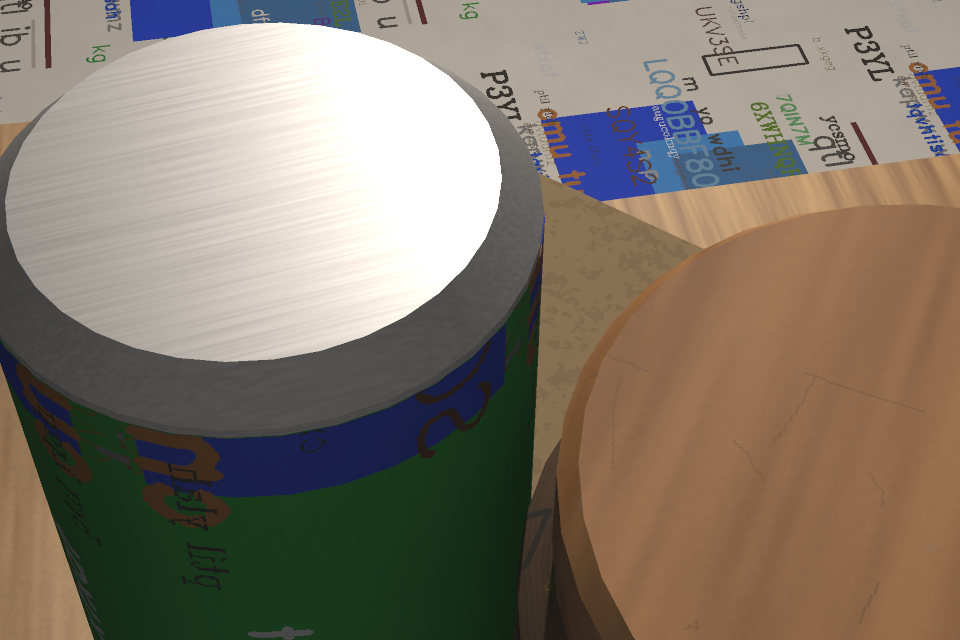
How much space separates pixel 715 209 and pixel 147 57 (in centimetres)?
19.9

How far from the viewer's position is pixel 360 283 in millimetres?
136

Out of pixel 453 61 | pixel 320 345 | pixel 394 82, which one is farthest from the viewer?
pixel 453 61

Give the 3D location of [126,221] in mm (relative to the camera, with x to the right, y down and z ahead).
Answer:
(-31, -9, 141)

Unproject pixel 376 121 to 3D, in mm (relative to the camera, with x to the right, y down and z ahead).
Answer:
(-10, -19, 150)

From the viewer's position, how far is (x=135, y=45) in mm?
1662

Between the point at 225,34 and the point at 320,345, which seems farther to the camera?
the point at 225,34

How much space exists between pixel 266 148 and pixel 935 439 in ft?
0.23

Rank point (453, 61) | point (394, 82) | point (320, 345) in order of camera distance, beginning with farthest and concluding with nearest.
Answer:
point (453, 61), point (394, 82), point (320, 345)

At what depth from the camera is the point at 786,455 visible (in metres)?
0.15

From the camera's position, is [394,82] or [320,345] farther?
[394,82]

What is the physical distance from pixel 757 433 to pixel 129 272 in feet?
0.20

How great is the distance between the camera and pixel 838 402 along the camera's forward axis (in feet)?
0.51

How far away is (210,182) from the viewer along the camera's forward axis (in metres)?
0.14

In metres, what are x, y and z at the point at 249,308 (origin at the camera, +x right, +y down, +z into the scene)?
(-0.019, -0.001, 0.134)

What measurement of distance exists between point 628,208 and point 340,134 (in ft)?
0.64

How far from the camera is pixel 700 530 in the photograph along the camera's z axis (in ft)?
0.48

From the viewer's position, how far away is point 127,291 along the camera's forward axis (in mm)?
136

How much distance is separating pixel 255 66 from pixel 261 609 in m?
0.05

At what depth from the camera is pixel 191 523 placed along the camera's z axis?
141mm

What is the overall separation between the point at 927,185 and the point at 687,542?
218 mm

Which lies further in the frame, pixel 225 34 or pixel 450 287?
pixel 225 34

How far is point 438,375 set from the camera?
13.5 cm
